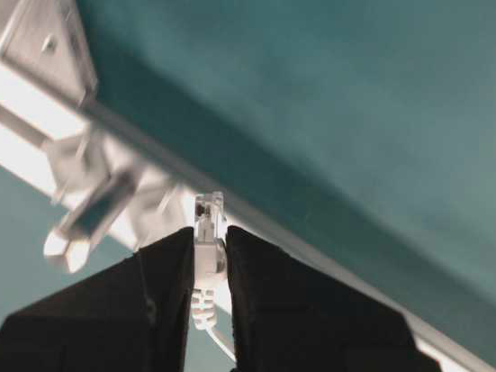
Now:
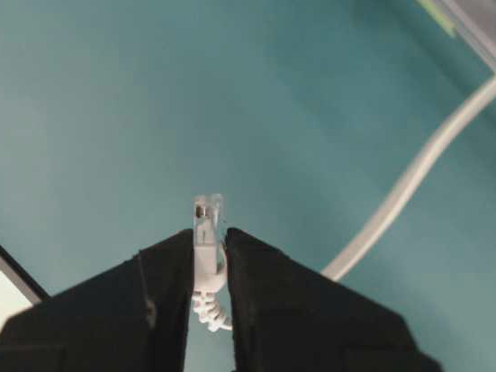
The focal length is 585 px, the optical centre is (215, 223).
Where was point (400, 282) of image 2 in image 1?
hidden
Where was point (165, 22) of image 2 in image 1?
out of view
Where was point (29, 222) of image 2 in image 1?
out of view
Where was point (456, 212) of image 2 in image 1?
hidden
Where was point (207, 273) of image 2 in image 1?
moved
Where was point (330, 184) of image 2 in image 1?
[13, 299]
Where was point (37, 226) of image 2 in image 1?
out of view
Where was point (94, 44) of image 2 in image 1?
out of view
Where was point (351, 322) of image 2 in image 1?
on the gripper
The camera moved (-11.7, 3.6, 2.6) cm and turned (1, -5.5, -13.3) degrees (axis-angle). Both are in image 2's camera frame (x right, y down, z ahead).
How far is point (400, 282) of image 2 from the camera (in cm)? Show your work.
In image 1: hidden, so can't triangulate
Depth by eye ≈ 24.4 cm
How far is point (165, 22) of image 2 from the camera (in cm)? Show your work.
In image 1: out of view, so can't triangulate
Depth by eye ≈ 23.6 cm
